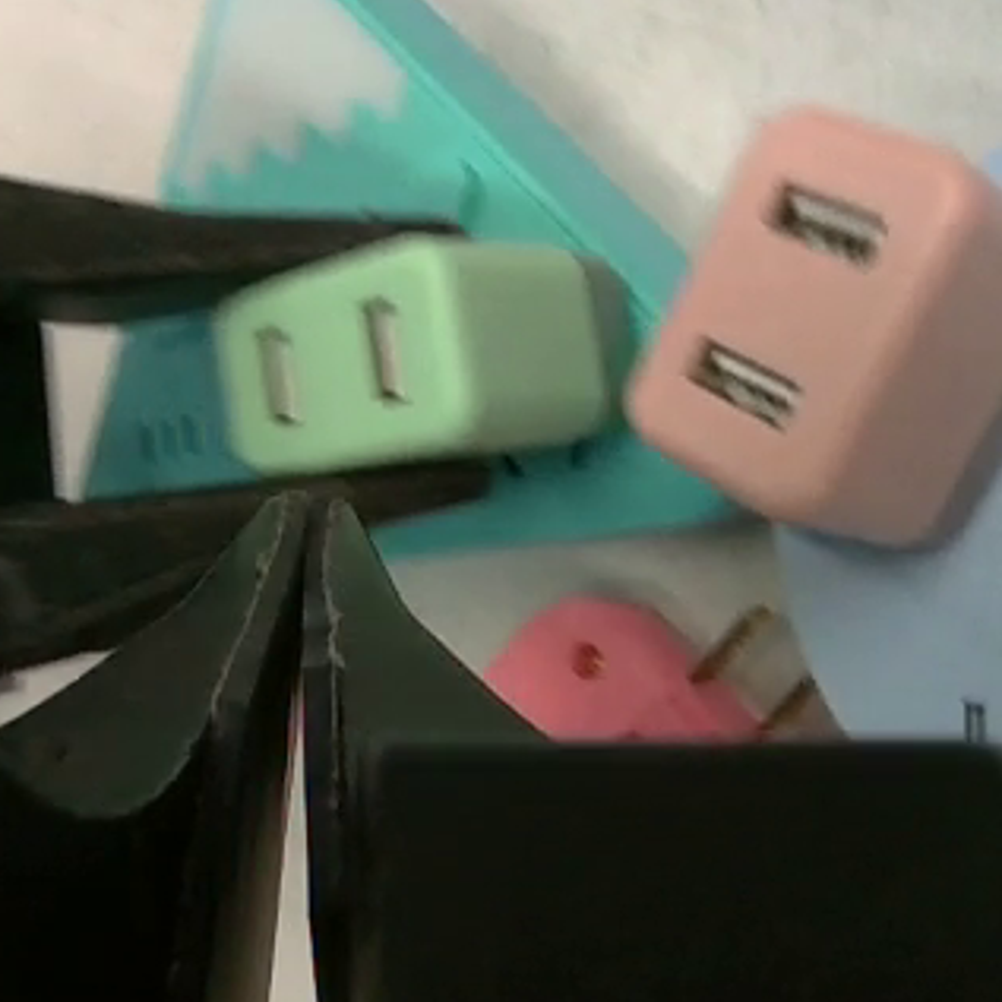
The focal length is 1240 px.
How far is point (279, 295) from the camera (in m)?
0.16
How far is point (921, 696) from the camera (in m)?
0.15
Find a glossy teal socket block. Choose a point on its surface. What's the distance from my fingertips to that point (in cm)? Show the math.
Where the fingertips would meet: pixel (305, 532), depth: about 14.9 cm
Glossy teal socket block: pixel (425, 346), depth: about 14.7 cm
Ahead = object depth - fingertip depth = 14.7 - 14.9 = -0.2 cm
Right of the fingertips: about 1.4 cm
Down from the fingertips: about -2.2 cm
Straight-line distance = sqrt(ahead^2 + right^2 + down^2) = sqrt((-0.2)^2 + 1.4^2 + (-2.2)^2) = 2.6 cm
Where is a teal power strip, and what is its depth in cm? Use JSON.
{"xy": [339, 99], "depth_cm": 21.2}
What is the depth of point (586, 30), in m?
0.24
